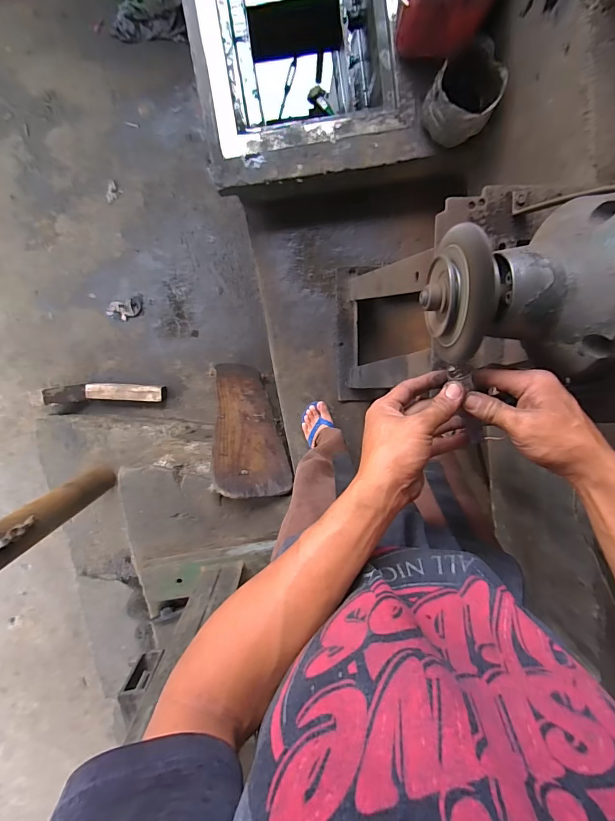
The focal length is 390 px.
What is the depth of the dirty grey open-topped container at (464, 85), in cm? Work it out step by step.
Edge pixels: (493, 42), (433, 142)
Real size ≈ 28.8 cm
Size in pixels = √((493 − 433)² + (142 − 42)²) = 117 px
Depth = focal length × real size ÷ size in pixels = 390 × 28.8 ÷ 117 = 96.0 cm
